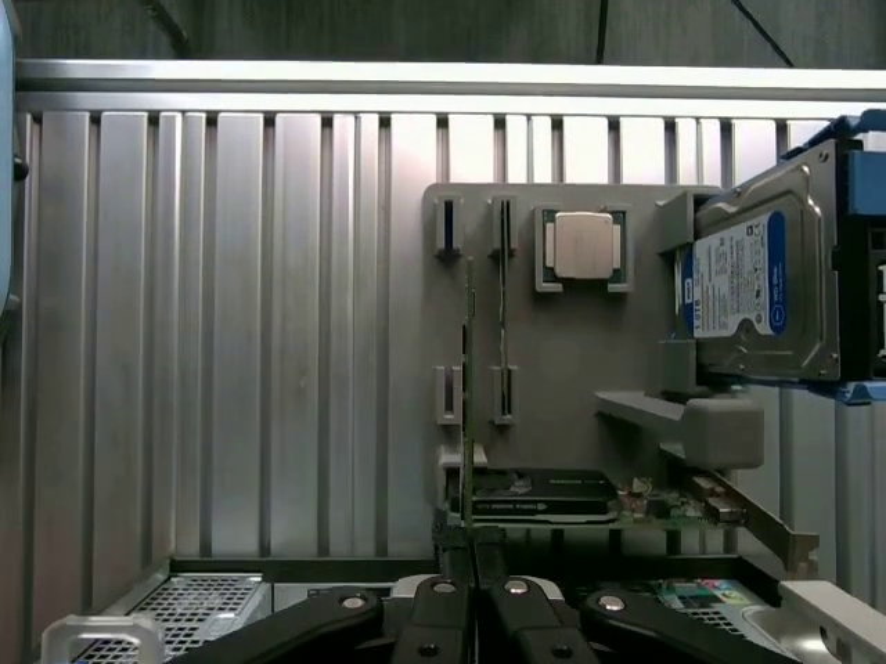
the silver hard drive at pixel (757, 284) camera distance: 270 millimeters
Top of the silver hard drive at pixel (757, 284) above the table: 153 millimeters
